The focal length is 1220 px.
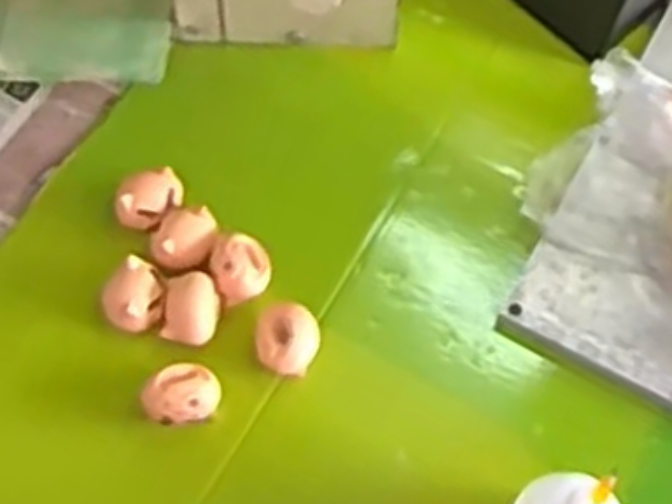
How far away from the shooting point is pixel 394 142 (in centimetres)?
56.4

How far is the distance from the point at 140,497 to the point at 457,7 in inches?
10.82

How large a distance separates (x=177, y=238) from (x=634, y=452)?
21.0 centimetres

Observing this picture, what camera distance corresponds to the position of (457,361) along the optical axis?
0.518 meters

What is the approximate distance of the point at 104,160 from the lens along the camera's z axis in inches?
21.83

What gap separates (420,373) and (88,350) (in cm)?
14.1

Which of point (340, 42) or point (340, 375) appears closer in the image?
point (340, 375)

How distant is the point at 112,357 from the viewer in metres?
0.512

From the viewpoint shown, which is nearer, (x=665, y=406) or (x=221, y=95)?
(x=665, y=406)

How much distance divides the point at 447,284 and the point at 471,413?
0.190 feet

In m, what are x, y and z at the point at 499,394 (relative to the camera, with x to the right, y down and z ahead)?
(0.069, 0.060, 0.513)

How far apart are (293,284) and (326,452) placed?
0.076 metres

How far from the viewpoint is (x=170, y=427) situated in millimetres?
500

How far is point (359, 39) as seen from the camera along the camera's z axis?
57.4 cm

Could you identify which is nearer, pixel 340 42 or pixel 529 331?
pixel 529 331

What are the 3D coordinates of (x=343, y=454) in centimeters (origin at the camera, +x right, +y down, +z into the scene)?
(0.3, 8.3, 50.2)

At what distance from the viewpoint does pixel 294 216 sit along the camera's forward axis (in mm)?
546

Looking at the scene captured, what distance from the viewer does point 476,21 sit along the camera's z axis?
1.917ft

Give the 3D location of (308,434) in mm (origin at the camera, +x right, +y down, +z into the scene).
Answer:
(-11, 75, 504)

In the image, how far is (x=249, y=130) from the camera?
561 millimetres

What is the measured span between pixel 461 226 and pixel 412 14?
112 millimetres
